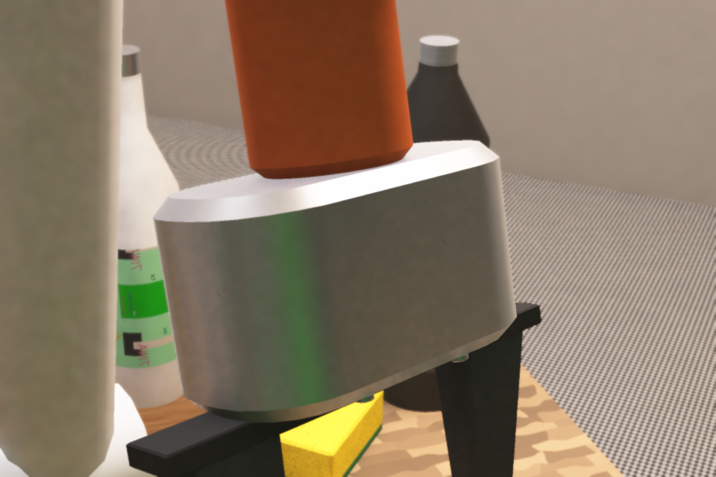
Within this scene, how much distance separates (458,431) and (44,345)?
253mm

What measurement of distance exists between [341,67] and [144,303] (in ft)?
2.162

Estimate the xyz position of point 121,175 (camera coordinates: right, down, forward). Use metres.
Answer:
(-0.183, -0.049, 0.840)

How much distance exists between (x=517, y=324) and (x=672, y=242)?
104.75 inches

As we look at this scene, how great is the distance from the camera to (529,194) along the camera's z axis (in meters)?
3.138

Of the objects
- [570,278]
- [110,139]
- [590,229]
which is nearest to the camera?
[110,139]

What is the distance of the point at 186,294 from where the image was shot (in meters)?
0.245

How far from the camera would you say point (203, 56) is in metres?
3.549

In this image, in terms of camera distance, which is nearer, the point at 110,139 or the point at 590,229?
the point at 110,139

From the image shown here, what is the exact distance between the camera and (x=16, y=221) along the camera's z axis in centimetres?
45.2

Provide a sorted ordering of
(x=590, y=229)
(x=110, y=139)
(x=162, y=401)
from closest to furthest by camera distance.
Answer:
(x=110, y=139) < (x=162, y=401) < (x=590, y=229)

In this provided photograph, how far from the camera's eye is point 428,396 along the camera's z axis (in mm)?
916

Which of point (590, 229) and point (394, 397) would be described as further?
point (590, 229)

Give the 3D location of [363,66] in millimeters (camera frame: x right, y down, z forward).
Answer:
(1, -40, 251)

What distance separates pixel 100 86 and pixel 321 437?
45.0cm

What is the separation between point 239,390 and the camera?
24.1cm

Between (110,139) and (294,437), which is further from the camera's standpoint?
(294,437)

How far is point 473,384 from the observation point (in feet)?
0.989

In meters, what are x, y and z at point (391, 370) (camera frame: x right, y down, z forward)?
(0.008, 0.031, 0.253)

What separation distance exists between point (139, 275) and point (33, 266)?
1.324 feet

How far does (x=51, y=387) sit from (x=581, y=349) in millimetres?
1958

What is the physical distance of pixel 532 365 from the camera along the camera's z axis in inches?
90.21

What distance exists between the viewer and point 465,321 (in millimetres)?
270
